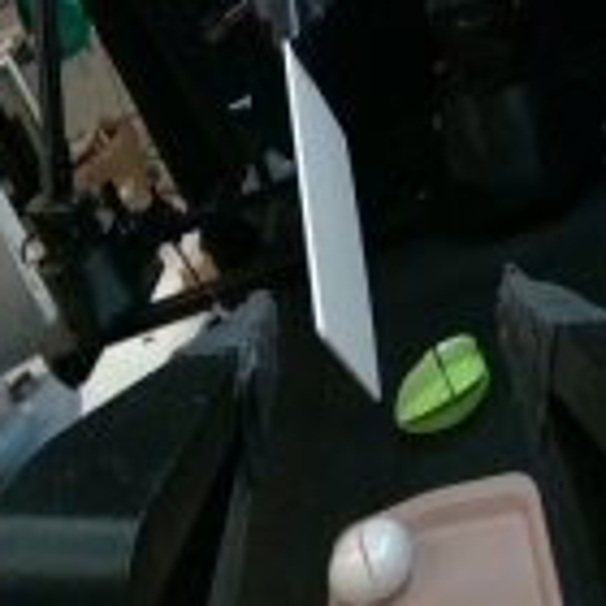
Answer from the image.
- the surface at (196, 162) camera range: 104.8 centimetres
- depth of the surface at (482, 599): 44.1 centimetres
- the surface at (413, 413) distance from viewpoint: 54.6 centimetres
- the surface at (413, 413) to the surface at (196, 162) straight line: 60.6 centimetres
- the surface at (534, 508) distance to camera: 45.9 centimetres
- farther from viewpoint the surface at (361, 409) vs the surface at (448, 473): The surface at (361, 409)
